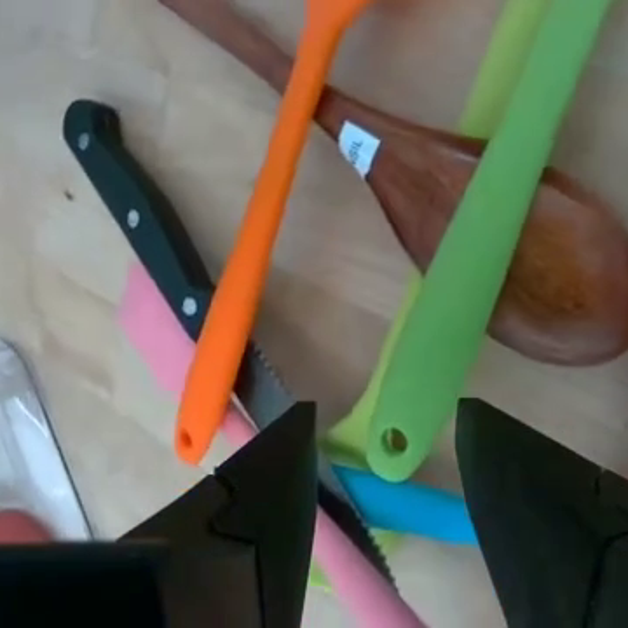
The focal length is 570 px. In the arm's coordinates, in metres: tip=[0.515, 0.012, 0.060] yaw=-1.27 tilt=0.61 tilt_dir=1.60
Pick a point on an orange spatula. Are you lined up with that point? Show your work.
Orange spatula: pixel (229, 321)
Spot straight below the gripper: (424, 391)
Gap right in the picture ≈ -0.066 m
Gap up in the picture ≈ 0.008 m
Picture right, in the arm's axes = (cos(yaw), sin(yaw)) = (cos(-1.27), sin(-1.27)) = (0.296, -0.955)
Picture up, in the arm's axes = (-sin(yaw), cos(yaw)) = (0.955, 0.296)
Move = gap right × picture right + gap up × picture up = -0.066 × (0.296, -0.955) + 0.008 × (0.955, 0.296) = (-0.012, 0.065) m
Target = tip + move = (0.515, 0.012) + (-0.012, 0.065) = (0.503, 0.077) m
Distance to move = √((-0.012)² + 0.065²) = 0.066 m
Lined up (within 0.02 m)? 0.066 ≥ 0.02, so no
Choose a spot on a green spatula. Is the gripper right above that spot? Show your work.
Green spatula: pixel (426, 372)
Spot straight below the gripper: (424, 391)
Gap right in the picture ≈ 0.000 m
Gap up in the picture ≈ 0.004 m
Picture right, in the arm's axes = (cos(yaw), sin(yaw)) = (cos(-1.27), sin(-1.27)) = (0.296, -0.955)
Picture up, in the arm's axes = (-sin(yaw), cos(yaw)) = (0.955, 0.296)
Move = gap right × picture right + gap up × picture up = 0.000 × (0.296, -0.955) + 0.004 × (0.955, 0.296) = (0.004, 0.001) m
Target = tip + move = (0.515, 0.012) + (0.004, 0.001) = (0.519, 0.013) m
Distance to move = √(0.004² + 0.001²) = 0.004 m
Lined up (within 0.02 m)? 0.004 < 0.02, so yes
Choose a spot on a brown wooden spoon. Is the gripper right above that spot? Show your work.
Brown wooden spoon: pixel (571, 314)
Spot straight below the gripper: (424, 391)
Gap right in the picture ≈ 0.026 m
Gap up in the picture ≈ 0.017 m
Picture right, in the arm's axes = (cos(yaw), sin(yaw)) = (cos(-1.27), sin(-1.27)) = (0.296, -0.955)
Picture up, in the arm's axes = (-sin(yaw), cos(yaw)) = (0.955, 0.296)
Move = gap right × picture right + gap up × picture up = 0.026 × (0.296, -0.955) + 0.017 × (0.955, 0.296) = (0.024, -0.020) m
Target = tip + move = (0.515, 0.012) + (0.024, -0.020) = (0.539, -0.008) m
Distance to move = √(0.024² + (-0.020)²) = 0.031 m
Lined up (within 0.02 m)? 0.031 ≥ 0.02, so no
